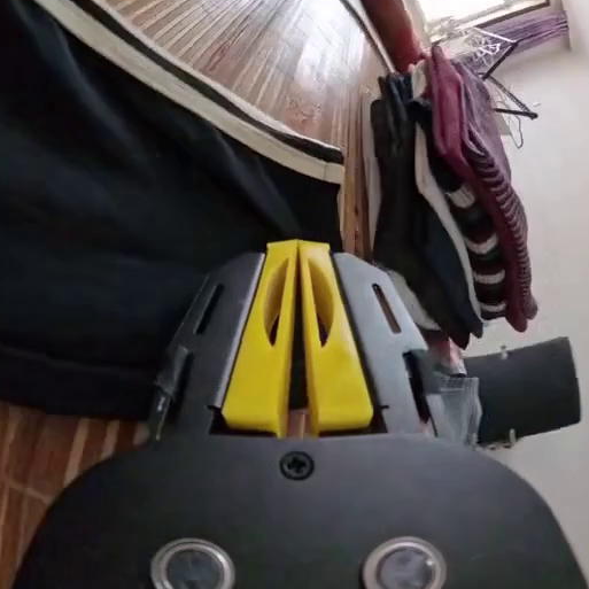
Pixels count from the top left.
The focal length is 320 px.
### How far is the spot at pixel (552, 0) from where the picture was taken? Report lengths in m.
Roughly 2.148 m from the viewpoint.

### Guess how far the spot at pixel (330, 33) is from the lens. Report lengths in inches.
I'd estimate 15.5 in.

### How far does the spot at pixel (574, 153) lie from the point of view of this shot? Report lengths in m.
That's 2.446 m.

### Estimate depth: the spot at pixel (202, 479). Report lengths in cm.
Roughly 5.0 cm.

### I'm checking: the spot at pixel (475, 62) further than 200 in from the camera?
no

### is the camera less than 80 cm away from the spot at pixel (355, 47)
yes

